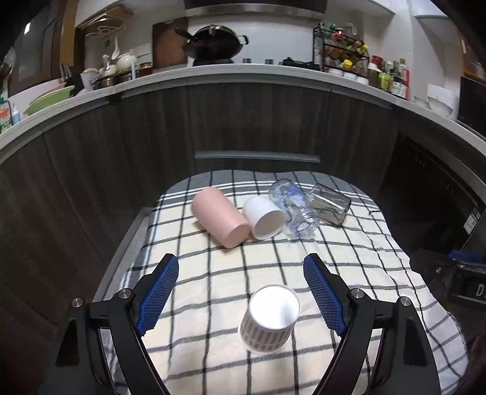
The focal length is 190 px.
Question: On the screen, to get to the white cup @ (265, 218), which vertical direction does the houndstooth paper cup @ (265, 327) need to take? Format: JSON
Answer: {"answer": "up"}

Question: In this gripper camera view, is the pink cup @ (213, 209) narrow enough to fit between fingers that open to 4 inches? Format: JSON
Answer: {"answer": true}

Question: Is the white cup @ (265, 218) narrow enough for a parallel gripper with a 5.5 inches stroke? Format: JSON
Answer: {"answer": true}

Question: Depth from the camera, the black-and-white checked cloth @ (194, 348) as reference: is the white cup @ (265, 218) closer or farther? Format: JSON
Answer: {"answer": "farther"}

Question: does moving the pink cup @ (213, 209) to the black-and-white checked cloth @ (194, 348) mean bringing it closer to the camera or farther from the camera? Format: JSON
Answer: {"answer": "closer"}

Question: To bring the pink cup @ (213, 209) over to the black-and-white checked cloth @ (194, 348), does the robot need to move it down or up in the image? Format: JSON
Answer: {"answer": "down"}

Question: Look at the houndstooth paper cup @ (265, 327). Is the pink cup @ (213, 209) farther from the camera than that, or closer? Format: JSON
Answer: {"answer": "farther"}

